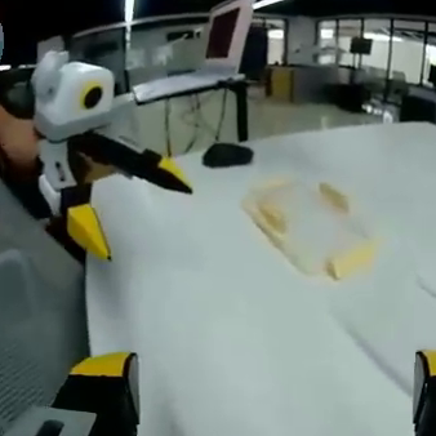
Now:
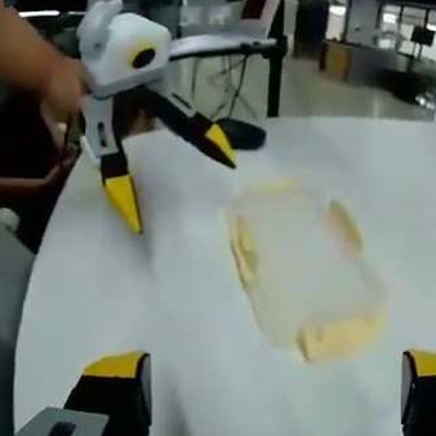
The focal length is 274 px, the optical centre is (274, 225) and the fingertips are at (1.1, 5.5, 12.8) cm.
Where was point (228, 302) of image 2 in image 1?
[268, 256]
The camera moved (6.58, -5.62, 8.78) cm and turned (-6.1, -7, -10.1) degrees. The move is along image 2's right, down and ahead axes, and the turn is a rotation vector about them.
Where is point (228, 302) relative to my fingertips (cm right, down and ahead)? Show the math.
Same point in image 1: (268, 256)
Lens distortion: small
With the camera's turn undone = (268, 256) rotated by (6.1, 7, 10.1) degrees = (299, 228)
Shift in y = 228 - 302 = -74 px
Pixels from centre = 228 - 225 = 3 px
Depth = (focal length · move down - pixels from centre · move ahead) / shift = (274 · (-5.62) - 3 · 8.78) / (-74) = (-1539.88 - 26.34) / (-74) = -1566.22 / (-74) = 21.2 cm
Right of the camera ≈ -3.7 cm
Down from the camera ≈ 6.2 cm
From the fingertips = (right, down, depth) - fingertips = (-3.7, 6.2, 21.2) - (1.1, 5.5, 12.8) = (-4.8, 0.7, 8.4) cm
Between the fingers? no
